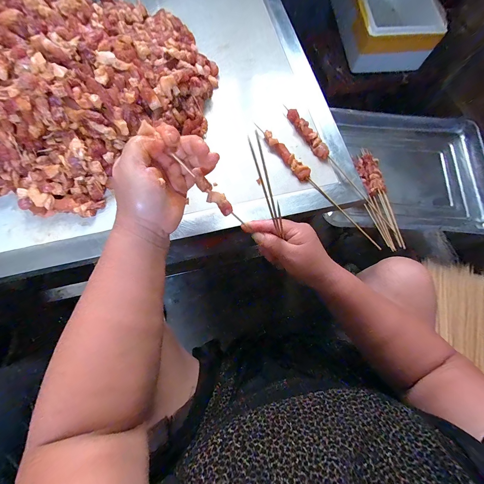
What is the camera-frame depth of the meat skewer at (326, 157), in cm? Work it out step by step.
Opposite edges: (290, 108), (365, 203)
Actual size across the view ≈ 19.8 cm
Size in pixels = √((365 - 290)² + (203 - 108)²) = 121 px
Focal length ≈ 240 px
Depth = focal length · actual size / size in pixels = 240 · 19.8 / 121 = 39.3 cm
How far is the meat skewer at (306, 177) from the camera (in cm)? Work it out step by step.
Opposite edges: (254, 123), (380, 249)
Actual size across the view ≈ 28.5 cm
Size in pixels = √((380 - 254)² + (249 - 123)²) = 178 px
Depth = focal length · actual size / size in pixels = 240 · 28.5 / 178 = 38.4 cm
